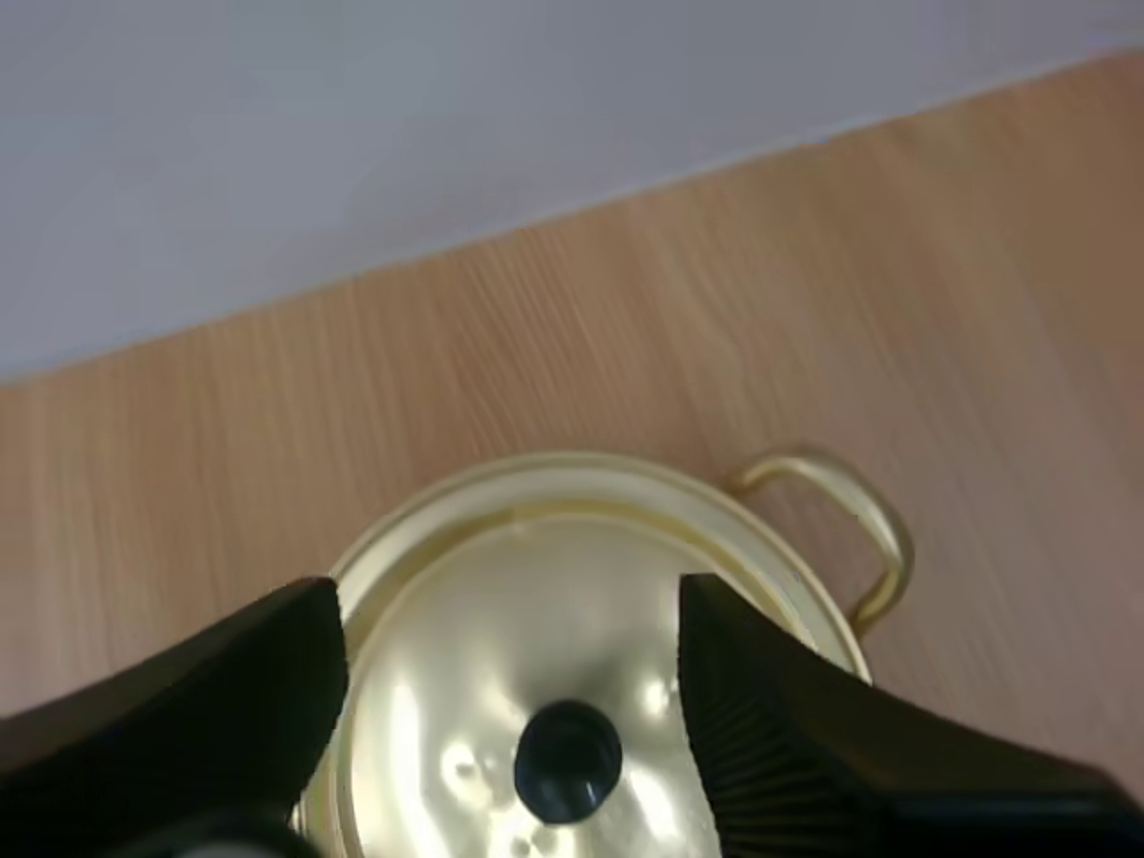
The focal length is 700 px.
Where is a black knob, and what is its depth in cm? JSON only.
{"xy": [569, 760], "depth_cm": 16.0}
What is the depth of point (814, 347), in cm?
28.9
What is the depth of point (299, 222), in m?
0.267
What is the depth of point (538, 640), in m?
0.192
